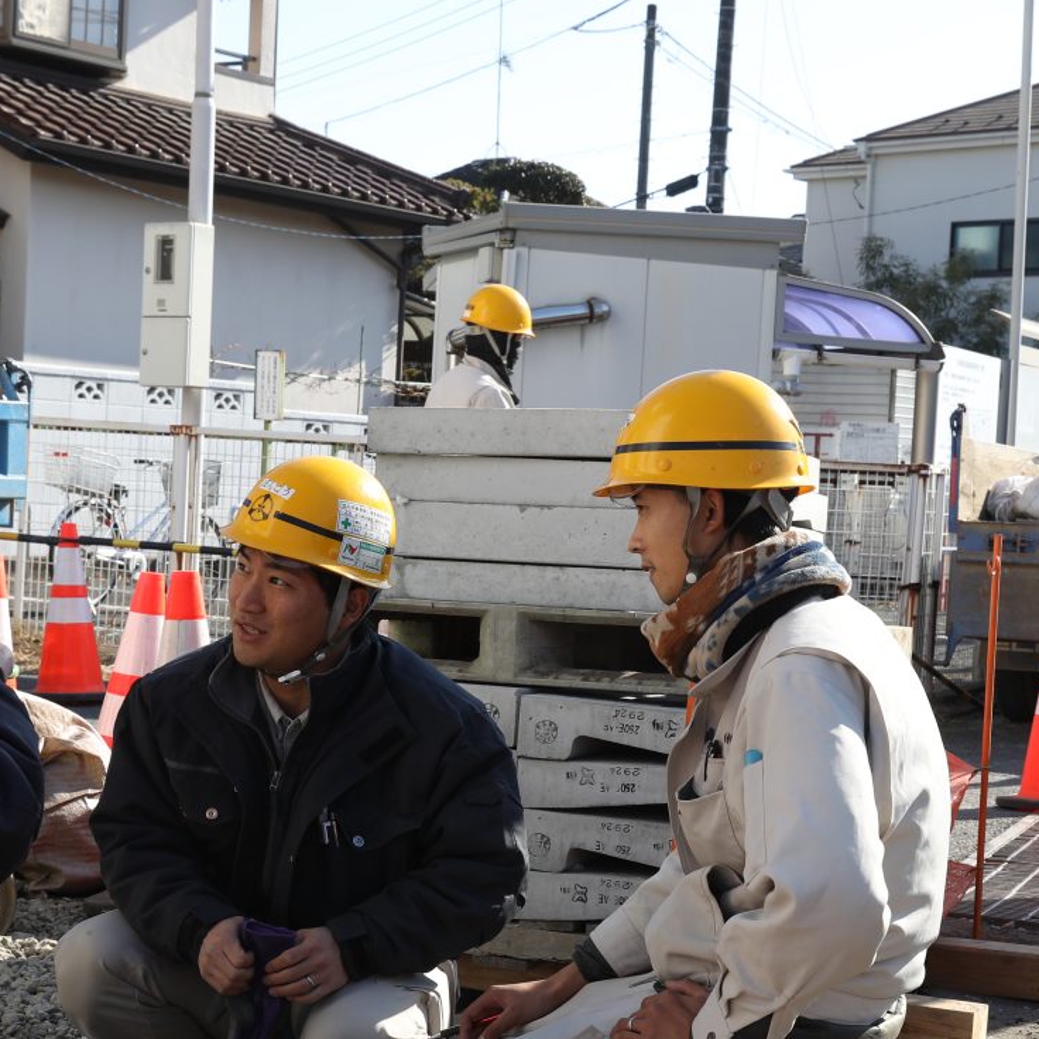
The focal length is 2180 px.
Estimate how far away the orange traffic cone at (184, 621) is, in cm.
904.7
